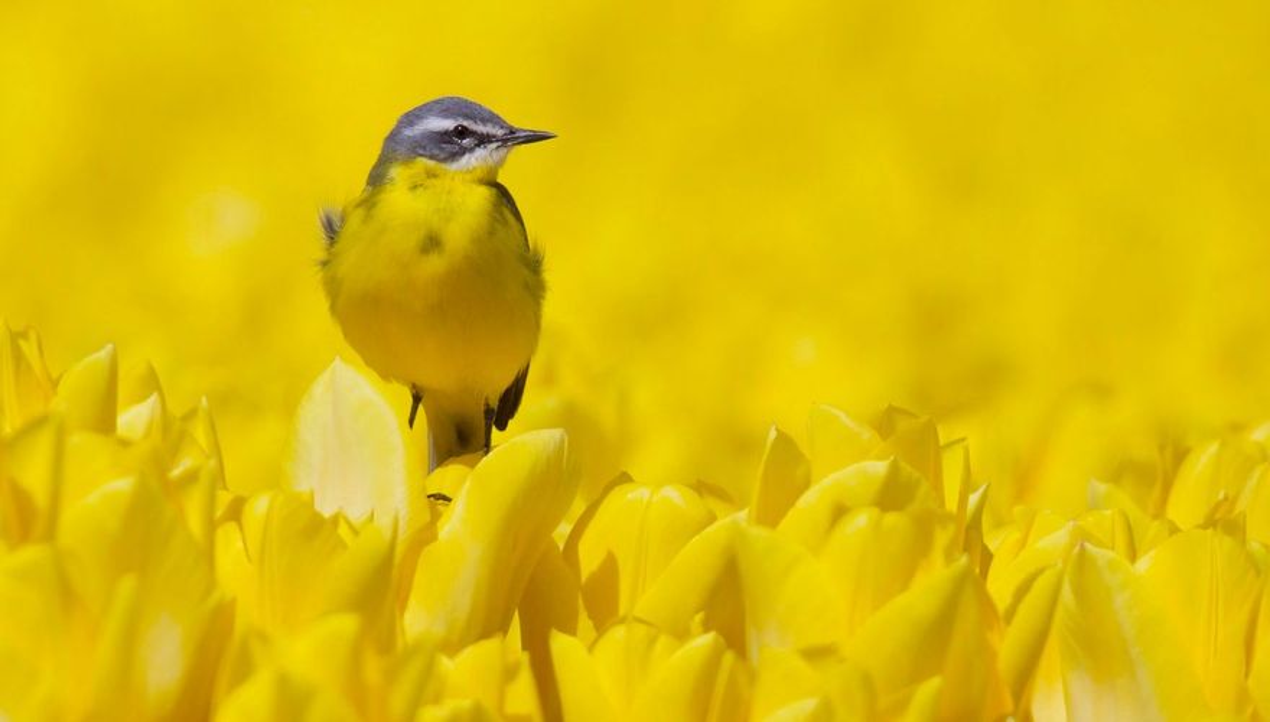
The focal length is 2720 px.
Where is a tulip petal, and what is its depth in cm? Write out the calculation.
Position in the image: (491, 540)
Edge pixels: (433, 641), (557, 431)
Span in the image = √((557 − 433)² + (641 − 431)²) = 244 px
Physical span ≈ 4.8 cm
Distance = focal length × physical span / span in the image = 2720 × 4.8 / 244 = 53.5 cm
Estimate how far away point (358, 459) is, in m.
0.558
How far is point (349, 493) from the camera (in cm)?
55.8
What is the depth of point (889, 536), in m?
0.525
